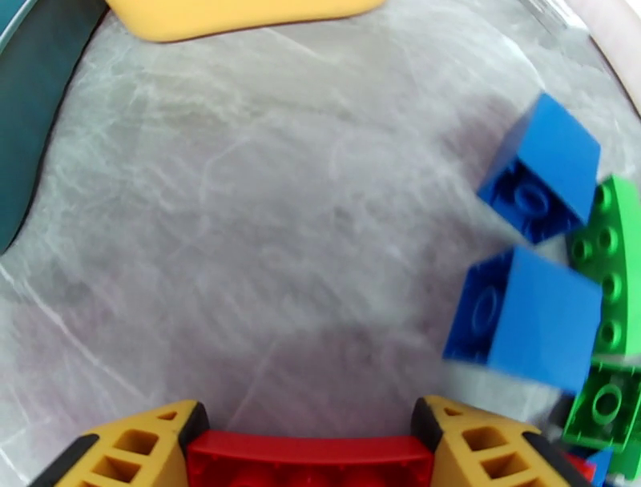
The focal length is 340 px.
- How far does the camera sit from the point at (417, 425) (cm)? Use a full sentence.
- The z-distance from the camera to the point at (417, 425) is 8.4 centimeters.
- What depth would a depth sensor at the camera report for the point at (460, 454) (cm)? Use a full sentence.
- The camera sees the point at (460, 454) at a depth of 5.7 centimeters.
- distance the red lego located at (309, 465) and the point at (554, 367)
In cm, please. Use a full sentence.
- The distance of the red lego located at (309, 465) from the point at (554, 367) is about 6.8 centimeters.
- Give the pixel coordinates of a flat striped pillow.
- I'd need a view that shows the flat striped pillow, and this one doesn't.
